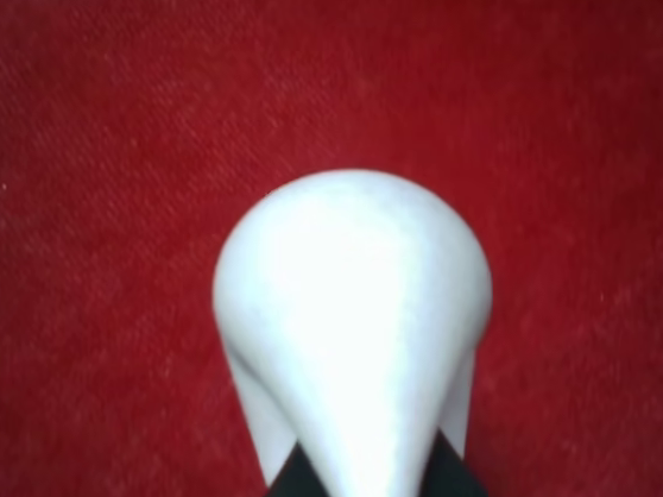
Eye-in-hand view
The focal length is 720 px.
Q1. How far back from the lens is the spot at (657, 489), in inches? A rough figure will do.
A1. about 10 in

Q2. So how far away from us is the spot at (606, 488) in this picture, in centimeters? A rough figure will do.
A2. about 25 cm

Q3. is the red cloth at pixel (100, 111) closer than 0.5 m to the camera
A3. yes

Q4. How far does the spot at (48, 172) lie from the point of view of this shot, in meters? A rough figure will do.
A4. about 0.26 m

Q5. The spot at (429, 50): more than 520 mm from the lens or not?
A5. no

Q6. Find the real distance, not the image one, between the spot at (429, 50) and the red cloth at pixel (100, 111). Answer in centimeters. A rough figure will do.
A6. about 12 cm

